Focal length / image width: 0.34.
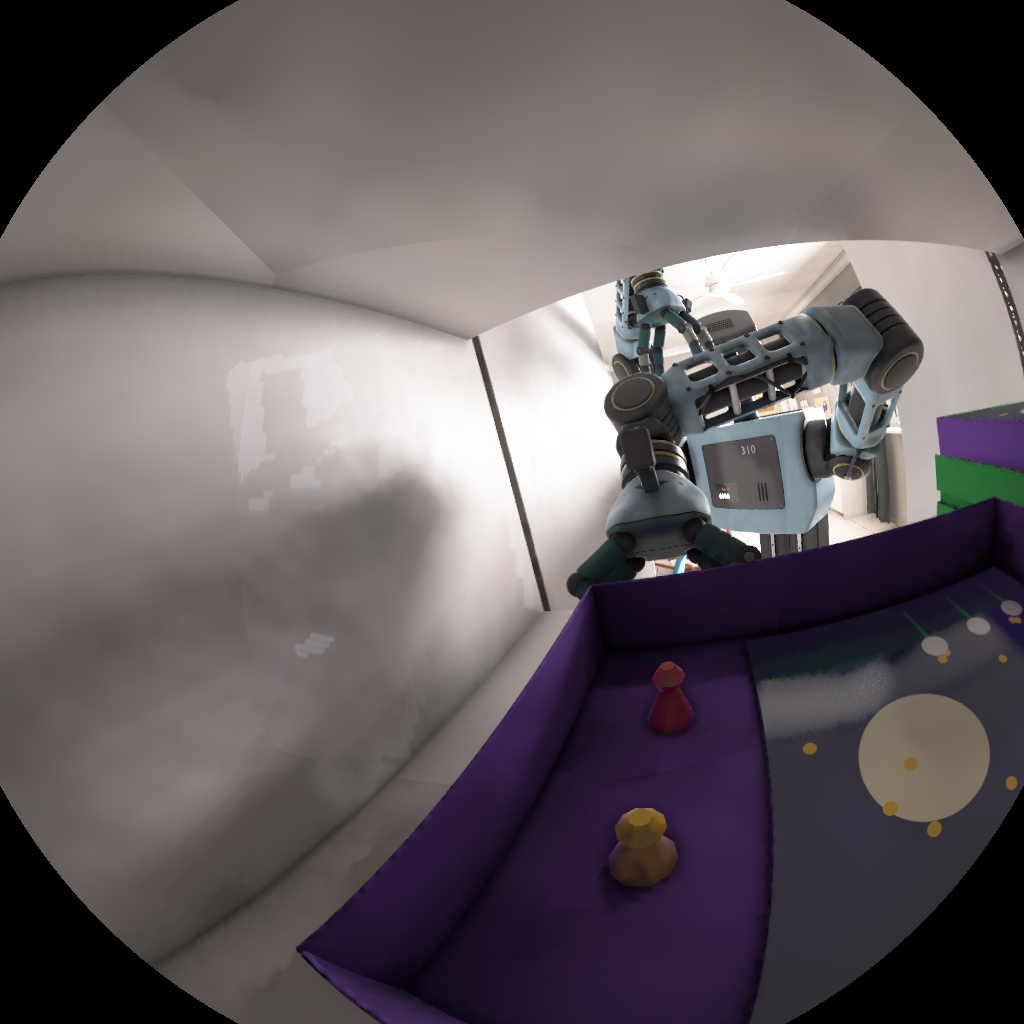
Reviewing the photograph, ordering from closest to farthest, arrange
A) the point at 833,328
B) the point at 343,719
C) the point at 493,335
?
the point at 343,719, the point at 833,328, the point at 493,335

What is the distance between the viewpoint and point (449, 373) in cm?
33.0

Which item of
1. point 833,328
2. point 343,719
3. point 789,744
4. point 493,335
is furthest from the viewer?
point 493,335

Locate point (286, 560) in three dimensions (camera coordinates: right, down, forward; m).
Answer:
(-0.121, 0.026, 0.160)

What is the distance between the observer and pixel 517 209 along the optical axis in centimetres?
16.2

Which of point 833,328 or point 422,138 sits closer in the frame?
point 422,138

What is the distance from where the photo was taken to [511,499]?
1.308 feet

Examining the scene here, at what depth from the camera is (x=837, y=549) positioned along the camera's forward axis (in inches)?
4.97

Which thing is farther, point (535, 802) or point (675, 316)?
point (675, 316)

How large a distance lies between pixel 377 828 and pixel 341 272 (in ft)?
1.142

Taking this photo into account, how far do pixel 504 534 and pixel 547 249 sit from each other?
0.907 feet

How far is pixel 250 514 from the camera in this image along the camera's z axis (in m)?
0.145

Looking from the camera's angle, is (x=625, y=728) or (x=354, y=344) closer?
(x=625, y=728)

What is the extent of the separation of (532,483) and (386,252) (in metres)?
0.313

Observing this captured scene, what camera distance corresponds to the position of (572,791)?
0.332 feet

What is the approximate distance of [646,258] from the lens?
0.245m

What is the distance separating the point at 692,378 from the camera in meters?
0.278

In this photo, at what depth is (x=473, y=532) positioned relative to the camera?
322mm

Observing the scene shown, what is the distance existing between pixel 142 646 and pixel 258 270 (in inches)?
8.29

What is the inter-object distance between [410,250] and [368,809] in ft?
1.179

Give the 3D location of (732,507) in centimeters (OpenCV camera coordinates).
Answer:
(46.5, -0.9, 63.7)

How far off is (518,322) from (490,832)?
0.543 m

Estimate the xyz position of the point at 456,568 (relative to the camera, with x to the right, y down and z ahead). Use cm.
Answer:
(-4.7, 4.8, 29.0)
